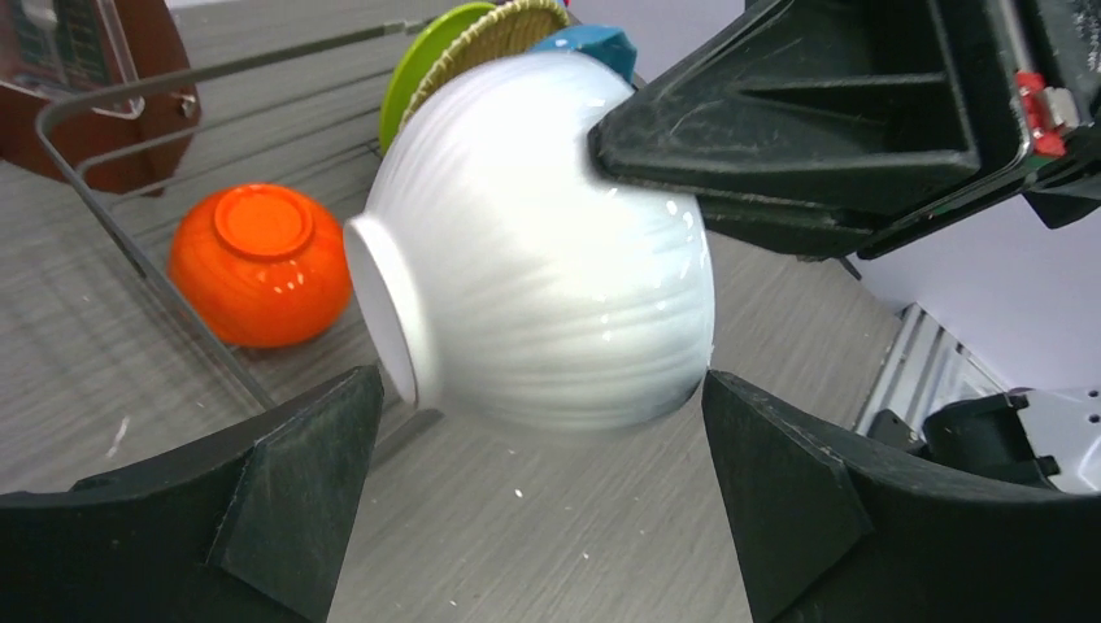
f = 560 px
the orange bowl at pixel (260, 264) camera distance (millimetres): 326
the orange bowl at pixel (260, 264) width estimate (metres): 0.10
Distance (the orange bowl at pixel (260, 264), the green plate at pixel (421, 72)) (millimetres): 170
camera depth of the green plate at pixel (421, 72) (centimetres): 39
